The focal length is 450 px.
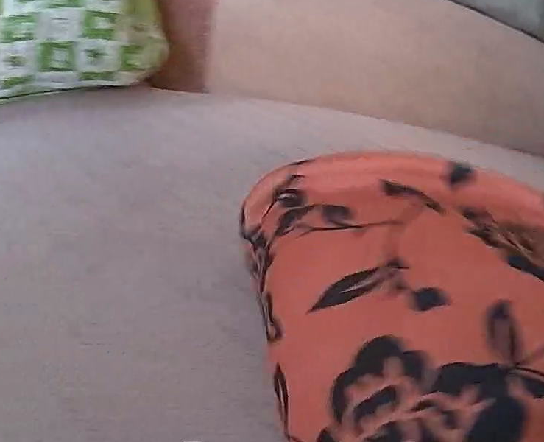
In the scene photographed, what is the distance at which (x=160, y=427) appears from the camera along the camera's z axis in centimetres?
19.8

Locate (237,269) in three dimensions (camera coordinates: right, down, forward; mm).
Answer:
(-24, 33, 307)

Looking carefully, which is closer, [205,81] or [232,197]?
[232,197]

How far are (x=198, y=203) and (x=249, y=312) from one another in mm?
125

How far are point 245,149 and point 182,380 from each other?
0.290 m

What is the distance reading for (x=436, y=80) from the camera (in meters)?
0.674

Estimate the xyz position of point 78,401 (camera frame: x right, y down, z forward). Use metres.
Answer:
(-0.100, 0.086, 0.201)

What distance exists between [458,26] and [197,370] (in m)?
0.718

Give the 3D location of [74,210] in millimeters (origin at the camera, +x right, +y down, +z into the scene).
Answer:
(-154, -15, 332)

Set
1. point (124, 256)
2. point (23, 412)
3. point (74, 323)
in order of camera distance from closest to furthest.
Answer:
1. point (23, 412)
2. point (74, 323)
3. point (124, 256)

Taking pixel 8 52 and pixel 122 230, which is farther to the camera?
pixel 8 52

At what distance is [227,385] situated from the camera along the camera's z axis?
0.227m

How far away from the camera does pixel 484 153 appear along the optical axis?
0.648 m

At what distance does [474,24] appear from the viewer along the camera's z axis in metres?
0.699

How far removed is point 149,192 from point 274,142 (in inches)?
6.90

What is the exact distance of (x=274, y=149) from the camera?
48.1 centimetres

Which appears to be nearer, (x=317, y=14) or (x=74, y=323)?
(x=74, y=323)

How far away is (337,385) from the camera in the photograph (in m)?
0.145

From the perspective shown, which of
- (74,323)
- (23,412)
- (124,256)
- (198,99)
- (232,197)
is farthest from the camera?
(198,99)

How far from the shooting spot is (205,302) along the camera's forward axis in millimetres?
275

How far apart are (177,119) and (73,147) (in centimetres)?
13.0

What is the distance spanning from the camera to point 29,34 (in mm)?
433

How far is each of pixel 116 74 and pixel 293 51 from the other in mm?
255
